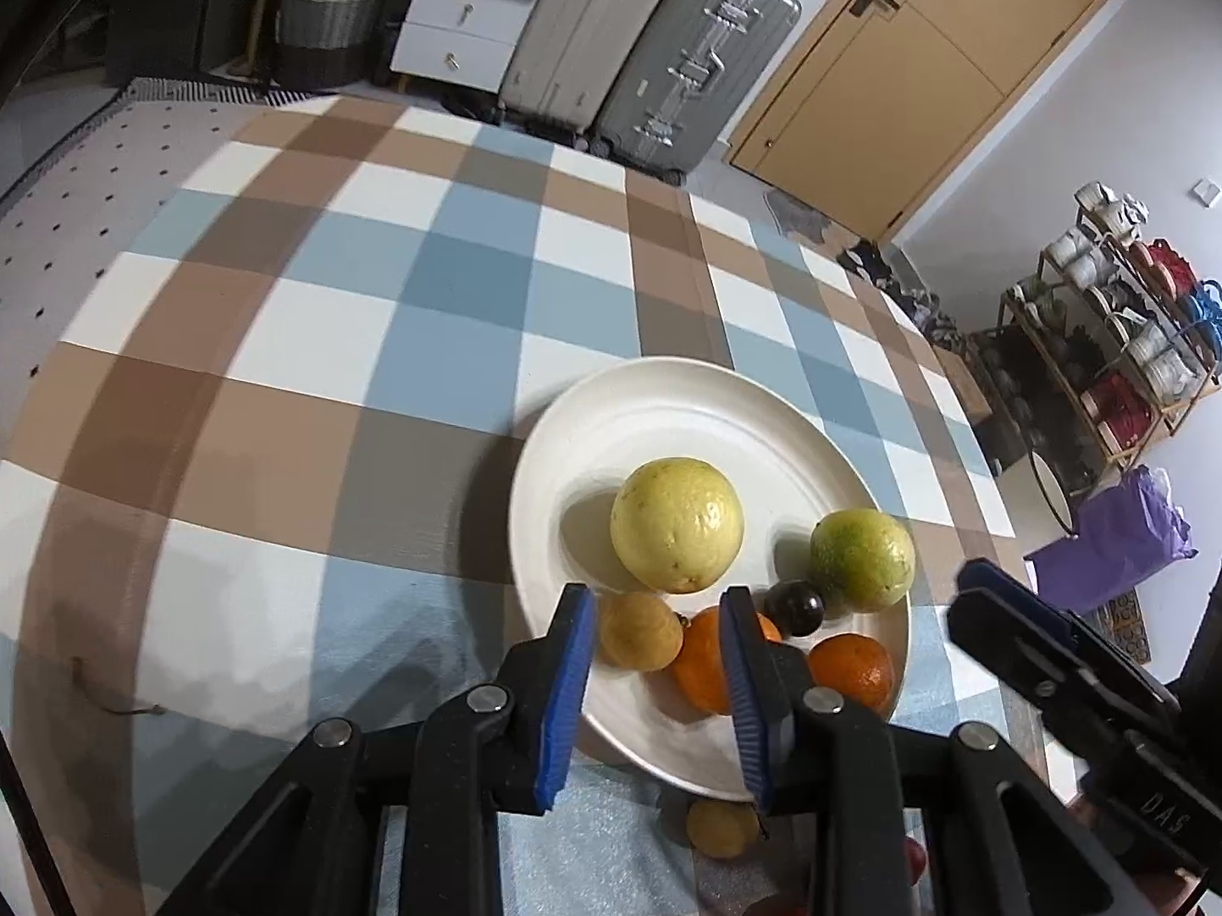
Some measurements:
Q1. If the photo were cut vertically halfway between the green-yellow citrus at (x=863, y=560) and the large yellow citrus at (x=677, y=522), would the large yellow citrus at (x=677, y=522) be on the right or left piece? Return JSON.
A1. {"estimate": "left"}

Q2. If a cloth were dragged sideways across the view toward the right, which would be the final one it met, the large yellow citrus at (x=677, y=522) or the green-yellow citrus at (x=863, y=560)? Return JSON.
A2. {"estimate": "the green-yellow citrus"}

